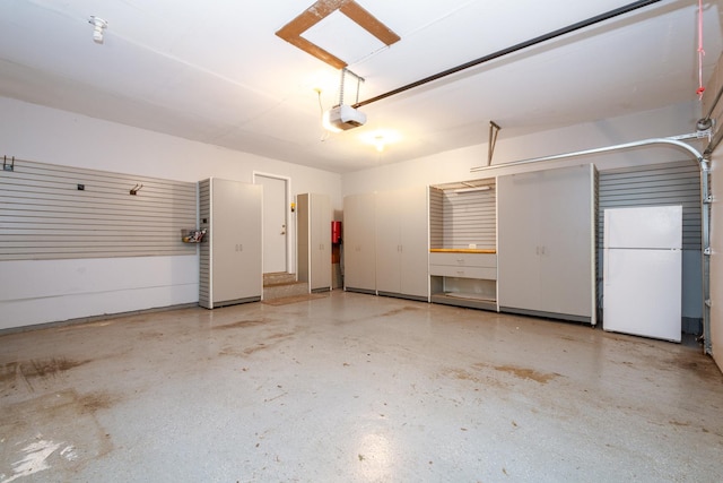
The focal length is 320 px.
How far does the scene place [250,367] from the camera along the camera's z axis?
2828 millimetres

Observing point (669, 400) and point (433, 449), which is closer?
point (433, 449)

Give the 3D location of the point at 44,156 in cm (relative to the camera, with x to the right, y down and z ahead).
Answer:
(-410, -110, 414)

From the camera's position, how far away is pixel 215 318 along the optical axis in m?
4.62

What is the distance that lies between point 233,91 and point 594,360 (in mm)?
4659

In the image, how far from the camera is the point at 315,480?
1.49 meters

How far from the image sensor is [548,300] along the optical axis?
14.5ft

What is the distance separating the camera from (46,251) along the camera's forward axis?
414 cm

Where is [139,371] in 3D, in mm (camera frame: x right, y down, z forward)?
(-1913, 1120, 2752)

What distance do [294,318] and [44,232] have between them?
340cm

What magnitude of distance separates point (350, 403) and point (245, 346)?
1.64 m

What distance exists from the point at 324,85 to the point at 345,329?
2875mm

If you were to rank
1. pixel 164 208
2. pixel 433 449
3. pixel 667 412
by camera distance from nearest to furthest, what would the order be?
pixel 433 449, pixel 667 412, pixel 164 208

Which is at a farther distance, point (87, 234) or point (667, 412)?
point (87, 234)

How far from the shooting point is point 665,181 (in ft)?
13.3

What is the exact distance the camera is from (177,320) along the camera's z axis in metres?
4.47

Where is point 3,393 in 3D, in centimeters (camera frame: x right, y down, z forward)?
(-264, 112, 236)

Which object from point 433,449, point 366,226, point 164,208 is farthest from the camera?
point 366,226

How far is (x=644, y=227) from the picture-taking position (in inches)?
141

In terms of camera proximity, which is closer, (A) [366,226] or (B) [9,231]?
(B) [9,231]

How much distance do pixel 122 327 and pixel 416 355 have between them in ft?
12.4

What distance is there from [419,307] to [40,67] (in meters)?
5.55

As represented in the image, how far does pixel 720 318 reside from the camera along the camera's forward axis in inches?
105
